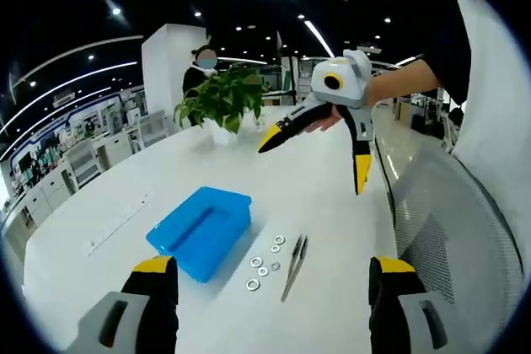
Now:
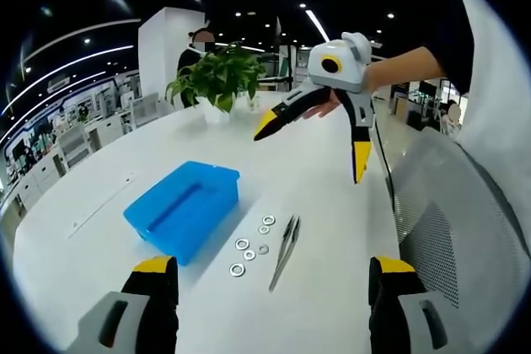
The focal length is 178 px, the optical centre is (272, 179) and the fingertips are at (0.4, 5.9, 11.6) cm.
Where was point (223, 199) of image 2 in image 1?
[237, 222]
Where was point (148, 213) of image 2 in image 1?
[168, 236]
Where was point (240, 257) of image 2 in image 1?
[255, 273]
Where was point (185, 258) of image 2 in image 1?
[205, 275]
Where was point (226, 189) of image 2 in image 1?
[239, 213]
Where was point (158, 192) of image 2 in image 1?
[176, 217]
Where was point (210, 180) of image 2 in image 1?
[223, 205]
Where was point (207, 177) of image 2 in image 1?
[221, 202]
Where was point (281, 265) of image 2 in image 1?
[291, 279]
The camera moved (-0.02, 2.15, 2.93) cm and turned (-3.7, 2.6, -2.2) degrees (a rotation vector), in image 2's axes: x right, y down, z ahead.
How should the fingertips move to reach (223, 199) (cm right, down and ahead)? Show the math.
Same point in image 1: (237, 222)
Lens distortion: too large to triangulate
Estimated depth ≈ 25.8 cm
Right of the camera = (x - centre x) × depth / focal length = (223 - 272) × 25.8 / 178 = -7.1 cm
Down from the camera = (y - centre y) × depth / focal length = (199 - 179) × 25.8 / 178 = 2.9 cm
Offset = (right, down, depth) - fingertips = (-7.1, 2.9, 25.8) - (0.4, 5.9, 11.6) = (-7.5, -3.0, 14.2) cm
Between the fingers? no
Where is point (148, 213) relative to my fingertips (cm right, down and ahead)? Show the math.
Same point in image 1: (168, 236)
Lens distortion: too large to triangulate
Estimated depth ≈ 23.6 cm
Right of the camera ≈ -20.2 cm
Down from the camera ≈ 5.7 cm
Offset = (right, down, depth) - fingertips = (-20.2, 5.7, 23.6) - (0.4, 5.9, 11.6) = (-20.6, -0.2, 12.0) cm
Between the fingers? no
